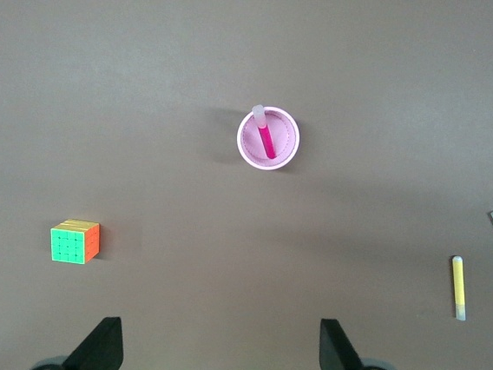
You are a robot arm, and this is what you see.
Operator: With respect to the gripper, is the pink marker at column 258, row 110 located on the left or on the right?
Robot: Right
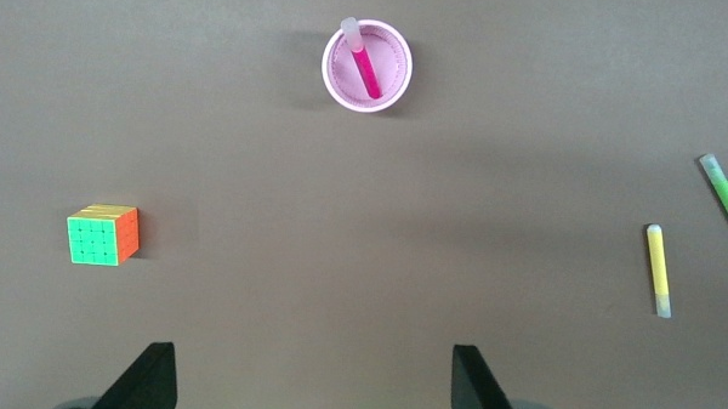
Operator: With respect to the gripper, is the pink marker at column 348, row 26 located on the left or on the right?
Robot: Right
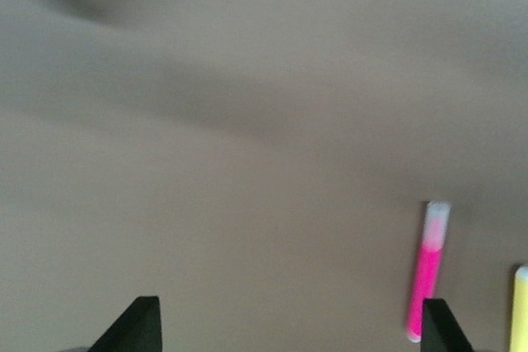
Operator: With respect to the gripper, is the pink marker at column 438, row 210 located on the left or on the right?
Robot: Right
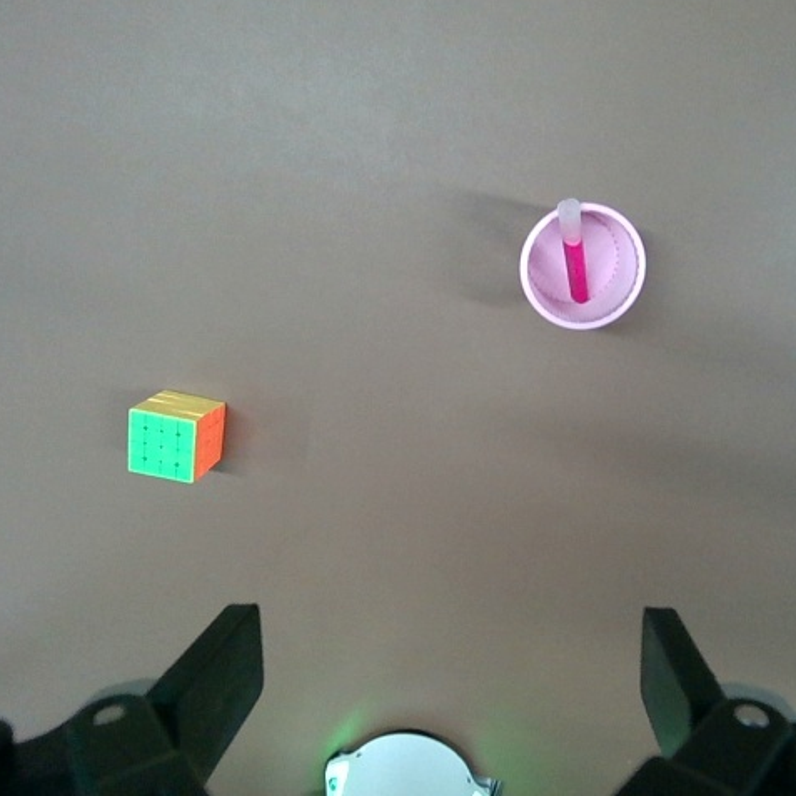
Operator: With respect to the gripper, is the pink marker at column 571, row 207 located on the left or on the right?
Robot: Right
